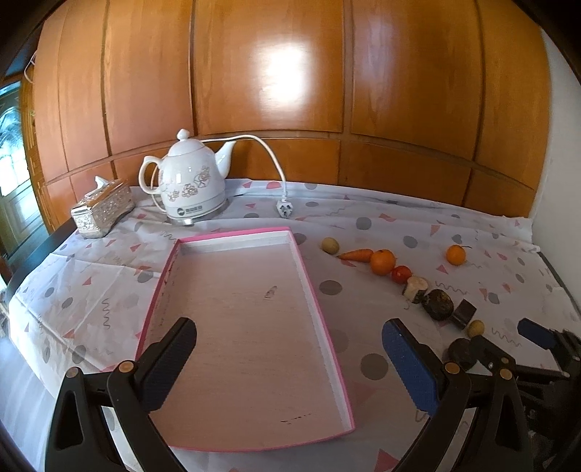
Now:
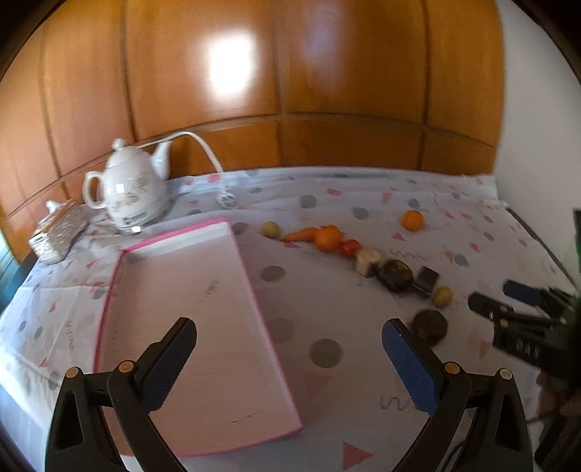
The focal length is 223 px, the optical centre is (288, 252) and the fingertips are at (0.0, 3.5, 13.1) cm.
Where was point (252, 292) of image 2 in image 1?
[315, 302]
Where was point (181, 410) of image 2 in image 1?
[225, 407]
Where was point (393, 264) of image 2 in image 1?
[438, 294]
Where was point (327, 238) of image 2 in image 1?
[382, 262]
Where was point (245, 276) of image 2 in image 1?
[308, 285]
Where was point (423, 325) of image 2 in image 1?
[459, 352]
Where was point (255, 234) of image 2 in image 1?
[314, 247]
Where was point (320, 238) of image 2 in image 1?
[375, 260]
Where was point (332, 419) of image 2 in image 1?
[373, 427]
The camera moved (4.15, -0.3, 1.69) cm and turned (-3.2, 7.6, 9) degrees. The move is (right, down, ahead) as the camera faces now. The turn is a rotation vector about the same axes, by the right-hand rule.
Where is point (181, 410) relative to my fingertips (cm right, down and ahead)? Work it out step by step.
Match in image 1: (225, 407)
Lens distortion: too large to triangulate
Depth by eye: about 14.3 cm
Right of the camera: about -9.4 cm
Down from the camera: about 13.9 cm
From the fingertips = (right, down, depth) - fingertips = (-9.4, 13.9, 14.3) - (0.0, 3.5, 13.1) = (-9.4, 10.4, 1.2) cm
Would the fingertips close on that exact spot? no
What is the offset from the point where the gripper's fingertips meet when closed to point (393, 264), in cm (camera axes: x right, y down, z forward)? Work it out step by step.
Match in image 1: (438, 294)
Lens distortion: too large to triangulate
Depth by eye: about 25.2 cm
Right of the camera: about 12.9 cm
Down from the camera: about 1.5 cm
From the fingertips = (right, down, depth) - fingertips = (12.9, 1.5, 25.2) - (0.0, 3.5, 13.1) = (12.9, -2.0, 12.1) cm
Would the fingertips close on that exact spot? no
